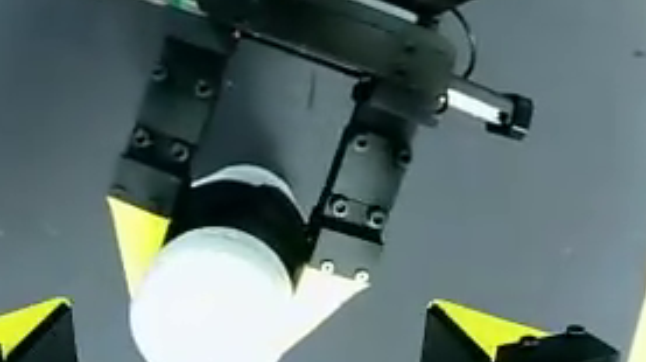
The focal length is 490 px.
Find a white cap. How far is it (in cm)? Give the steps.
Position in the image: (208, 314)
Edge pixels: (131, 309), (290, 309)
Size in the image = 290 - 131 = 159 px
Actual size ≈ 3.9 cm
Depth = focal length × actual size / size in the image = 490 × 3.9 / 159 = 12.0 cm
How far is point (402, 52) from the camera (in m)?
0.13
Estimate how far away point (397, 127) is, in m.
0.15
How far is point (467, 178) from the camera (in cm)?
30.7
